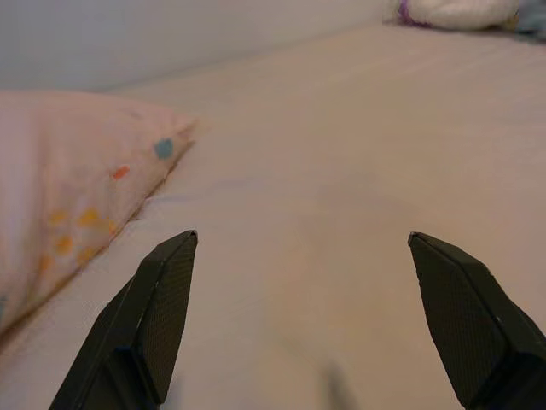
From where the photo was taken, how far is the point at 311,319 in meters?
0.194

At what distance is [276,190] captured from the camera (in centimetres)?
31.5

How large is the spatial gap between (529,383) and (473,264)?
2.6 cm

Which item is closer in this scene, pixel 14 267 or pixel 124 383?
pixel 124 383

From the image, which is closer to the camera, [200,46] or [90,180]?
[90,180]

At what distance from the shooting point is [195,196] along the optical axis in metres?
0.329

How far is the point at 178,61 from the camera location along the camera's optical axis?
0.806m

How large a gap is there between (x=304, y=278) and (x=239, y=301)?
4.3 cm

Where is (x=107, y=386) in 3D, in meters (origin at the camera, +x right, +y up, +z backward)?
(-0.030, -0.034, -0.063)

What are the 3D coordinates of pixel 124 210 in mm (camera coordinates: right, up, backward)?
(-137, -9, -320)

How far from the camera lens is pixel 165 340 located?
79mm

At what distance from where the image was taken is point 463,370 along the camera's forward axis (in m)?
0.080

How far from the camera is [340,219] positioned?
0.265 m

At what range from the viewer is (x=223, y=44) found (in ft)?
2.680

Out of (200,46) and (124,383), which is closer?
(124,383)

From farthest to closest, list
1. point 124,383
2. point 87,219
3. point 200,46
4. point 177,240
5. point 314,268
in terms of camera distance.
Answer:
point 200,46, point 87,219, point 314,268, point 177,240, point 124,383

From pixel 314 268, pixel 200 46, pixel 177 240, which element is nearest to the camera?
pixel 177 240

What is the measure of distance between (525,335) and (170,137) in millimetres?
405

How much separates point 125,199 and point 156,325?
0.916ft

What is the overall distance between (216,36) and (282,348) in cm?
78.6

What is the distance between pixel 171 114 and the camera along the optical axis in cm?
46.2

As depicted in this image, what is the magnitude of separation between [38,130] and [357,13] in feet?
2.782

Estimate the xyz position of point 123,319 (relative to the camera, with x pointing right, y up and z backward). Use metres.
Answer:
(-0.030, -0.024, -0.070)
